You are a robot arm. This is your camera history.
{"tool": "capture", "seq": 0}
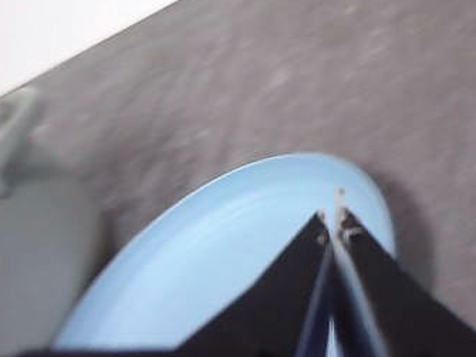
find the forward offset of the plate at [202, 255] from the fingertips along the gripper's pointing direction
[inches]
7.7 inches
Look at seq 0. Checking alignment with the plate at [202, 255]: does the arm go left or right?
Left
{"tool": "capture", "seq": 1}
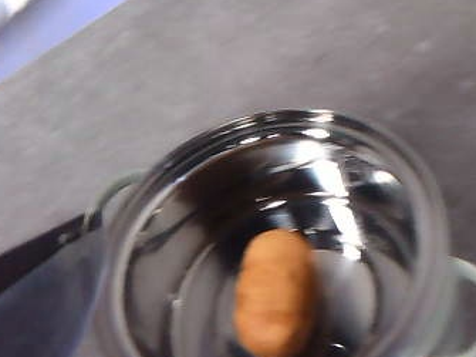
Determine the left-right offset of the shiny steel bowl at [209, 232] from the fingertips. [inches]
4.0 inches to the left
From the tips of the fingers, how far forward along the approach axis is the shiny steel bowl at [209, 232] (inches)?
13.2 inches
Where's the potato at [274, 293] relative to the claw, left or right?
Left
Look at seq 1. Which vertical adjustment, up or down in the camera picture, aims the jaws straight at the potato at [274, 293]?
Down
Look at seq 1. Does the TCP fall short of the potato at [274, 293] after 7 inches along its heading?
Yes
